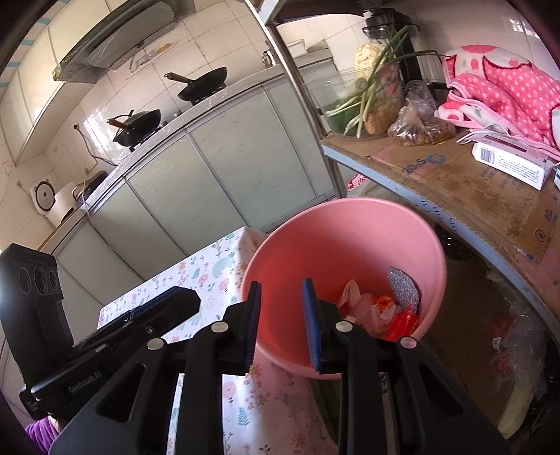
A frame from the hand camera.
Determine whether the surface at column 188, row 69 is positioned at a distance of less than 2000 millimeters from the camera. Yes
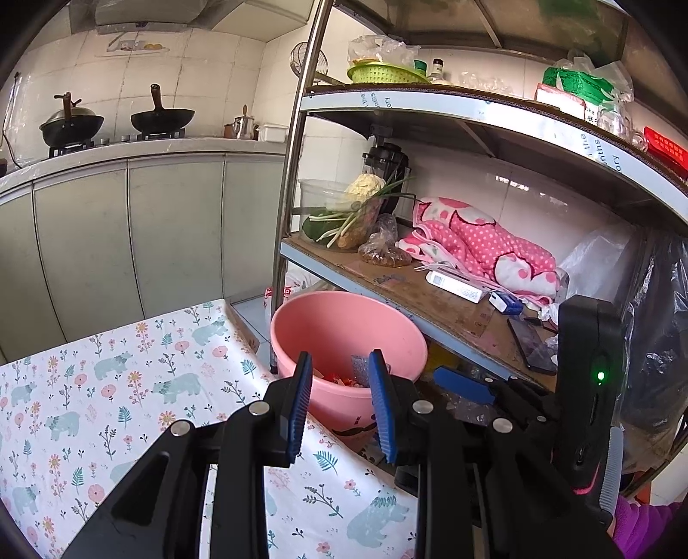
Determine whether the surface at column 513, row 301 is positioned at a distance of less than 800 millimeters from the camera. Yes
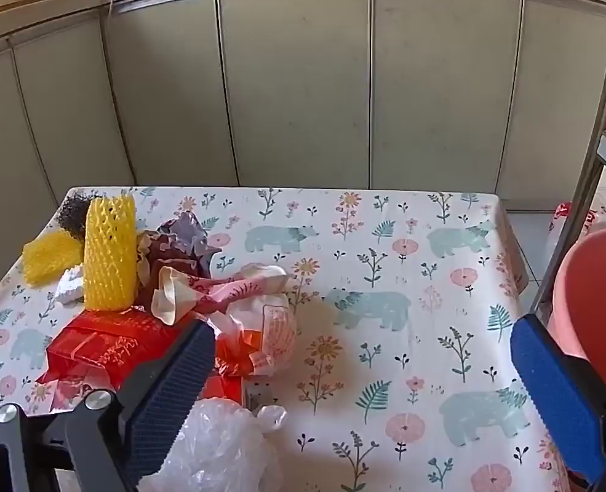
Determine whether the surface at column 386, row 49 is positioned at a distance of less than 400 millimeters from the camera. No
